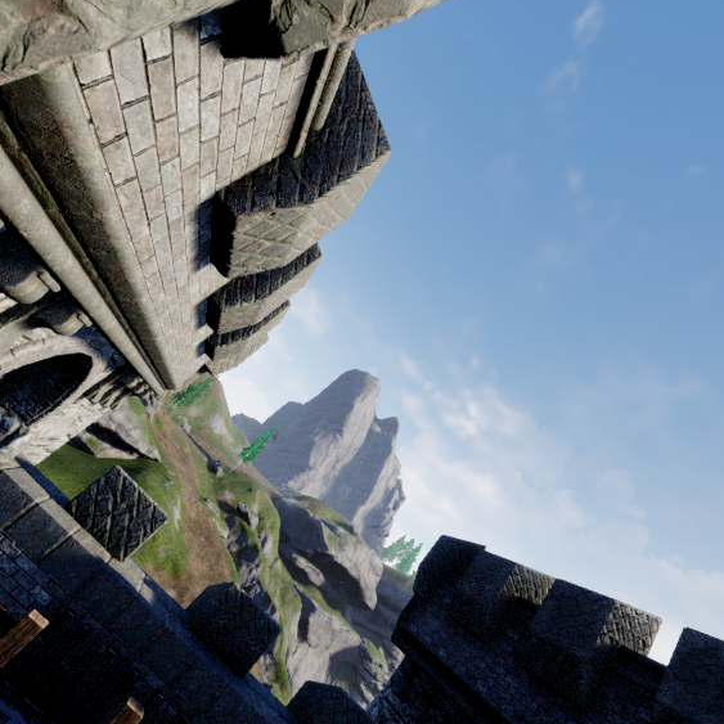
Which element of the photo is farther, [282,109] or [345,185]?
[345,185]

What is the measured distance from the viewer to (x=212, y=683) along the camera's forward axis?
6.70m

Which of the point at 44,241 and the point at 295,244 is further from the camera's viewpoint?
the point at 295,244

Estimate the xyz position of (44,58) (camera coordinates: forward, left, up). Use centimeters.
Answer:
(143, 108, 103)

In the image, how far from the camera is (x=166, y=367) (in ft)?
24.3

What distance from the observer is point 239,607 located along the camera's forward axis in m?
7.59

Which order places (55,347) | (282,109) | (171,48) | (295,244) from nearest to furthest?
(171,48) < (282,109) < (295,244) < (55,347)

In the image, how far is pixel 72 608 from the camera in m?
6.20

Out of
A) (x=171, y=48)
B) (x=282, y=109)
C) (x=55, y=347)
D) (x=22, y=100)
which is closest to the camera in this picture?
(x=22, y=100)

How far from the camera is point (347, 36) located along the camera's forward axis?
1.96 meters

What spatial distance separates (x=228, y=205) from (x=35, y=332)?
259 centimetres

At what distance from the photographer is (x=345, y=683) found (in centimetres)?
7508

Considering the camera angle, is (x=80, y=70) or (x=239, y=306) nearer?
(x=80, y=70)

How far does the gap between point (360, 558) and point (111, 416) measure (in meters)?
55.2

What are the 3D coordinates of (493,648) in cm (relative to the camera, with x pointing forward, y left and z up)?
(886, -286, -625)

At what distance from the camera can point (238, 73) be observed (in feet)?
7.86

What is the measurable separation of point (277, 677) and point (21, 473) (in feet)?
165

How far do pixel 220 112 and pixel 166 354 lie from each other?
4751 mm

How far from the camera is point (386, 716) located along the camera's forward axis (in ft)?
32.8

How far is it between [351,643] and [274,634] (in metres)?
83.8

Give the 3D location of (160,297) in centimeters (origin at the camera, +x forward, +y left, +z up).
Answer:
(447, 216, 69)

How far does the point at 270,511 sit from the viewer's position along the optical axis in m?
72.5

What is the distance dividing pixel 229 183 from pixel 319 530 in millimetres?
79662
